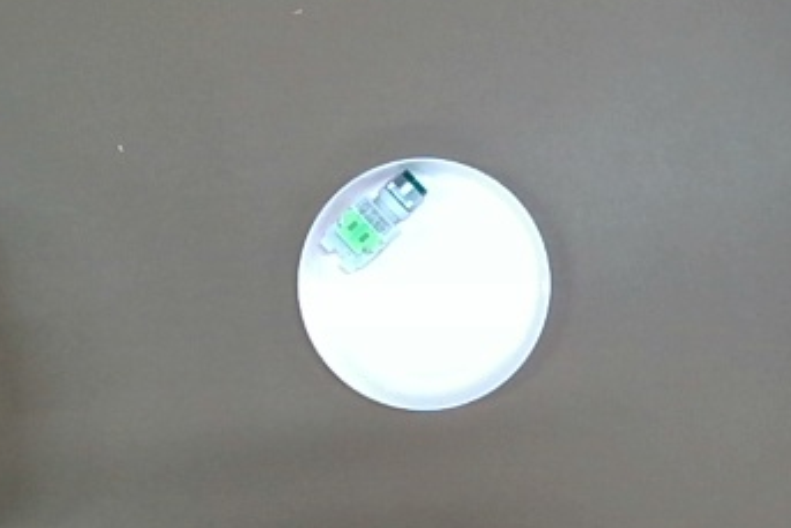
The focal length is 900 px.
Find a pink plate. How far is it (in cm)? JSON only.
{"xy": [462, 333], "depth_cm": 66.8}
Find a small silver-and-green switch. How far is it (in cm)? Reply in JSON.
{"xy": [374, 222], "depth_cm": 64.3}
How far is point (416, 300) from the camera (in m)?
0.667
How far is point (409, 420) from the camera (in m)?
0.677
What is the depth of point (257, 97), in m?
0.668
